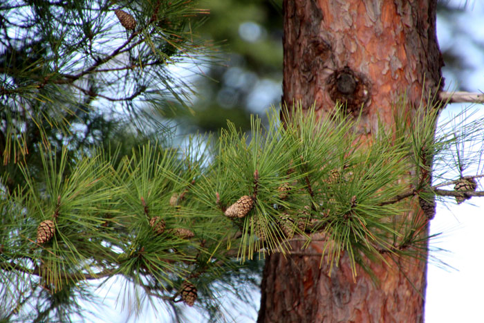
Please give distance of the tree knot on trunk near <349, 89> from the pine cone near <240, 207>.
(A) 0.90 metres (B) 0.46 metres
Answer:
B
Please give distance of the spot at <222, 190> from the spot at <355, 10>.
(A) 1.09 metres (B) 0.37 metres (C) 0.53 metres (D) 0.76 metres
Answer:
C
Please give distance of the spot at <14, 202> from the spot at <57, 34>.
(A) 0.18 metres (B) 0.34 metres
Answer:
B
